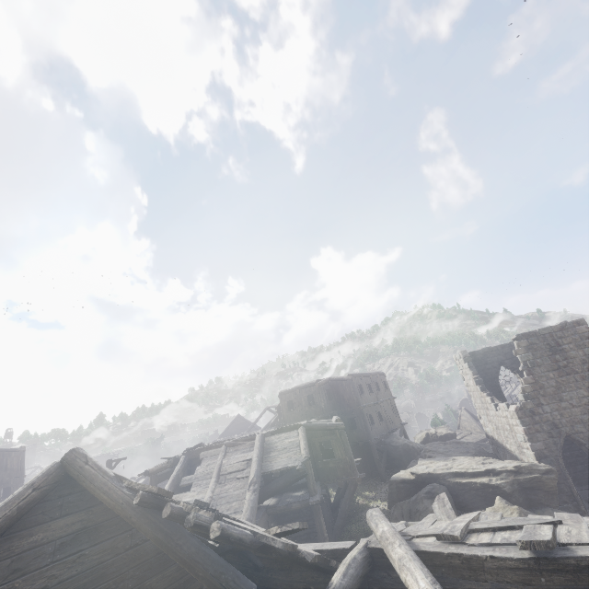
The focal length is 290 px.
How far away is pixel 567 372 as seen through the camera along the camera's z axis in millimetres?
17141

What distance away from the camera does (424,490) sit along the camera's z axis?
1540 cm

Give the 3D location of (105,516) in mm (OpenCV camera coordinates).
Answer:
(-4179, 4911, 6508)

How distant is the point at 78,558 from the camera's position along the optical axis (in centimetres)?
592

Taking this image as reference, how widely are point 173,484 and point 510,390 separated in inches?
2572

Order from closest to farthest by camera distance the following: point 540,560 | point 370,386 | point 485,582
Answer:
point 540,560, point 485,582, point 370,386

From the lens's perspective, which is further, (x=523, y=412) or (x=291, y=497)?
(x=523, y=412)

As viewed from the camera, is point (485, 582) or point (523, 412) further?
point (523, 412)

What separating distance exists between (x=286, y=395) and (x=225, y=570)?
23.3 m

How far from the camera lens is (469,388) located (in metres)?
22.5

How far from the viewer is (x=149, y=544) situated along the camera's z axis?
6938 mm

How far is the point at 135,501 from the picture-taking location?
565cm

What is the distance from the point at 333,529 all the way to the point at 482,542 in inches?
490

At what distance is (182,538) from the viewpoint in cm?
559

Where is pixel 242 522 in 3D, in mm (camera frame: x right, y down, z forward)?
(-1063, 4656, 6020)

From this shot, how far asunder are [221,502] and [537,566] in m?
11.8

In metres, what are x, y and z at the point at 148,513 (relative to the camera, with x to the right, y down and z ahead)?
(-2.85, 4.27, 5.75)

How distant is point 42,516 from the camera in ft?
18.9

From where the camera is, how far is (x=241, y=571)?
25.8ft

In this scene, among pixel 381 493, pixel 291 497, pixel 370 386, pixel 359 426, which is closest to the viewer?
pixel 291 497

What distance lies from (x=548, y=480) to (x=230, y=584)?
16858 millimetres

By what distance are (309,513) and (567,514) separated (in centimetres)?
1210

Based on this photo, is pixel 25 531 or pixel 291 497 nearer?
pixel 25 531
